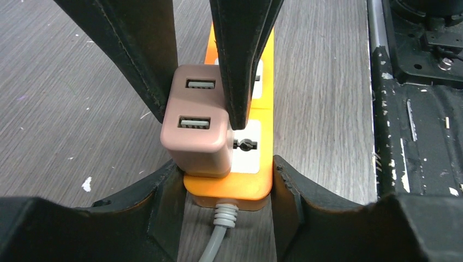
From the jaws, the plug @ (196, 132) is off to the left as seen in the photo.
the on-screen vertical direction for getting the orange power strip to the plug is up
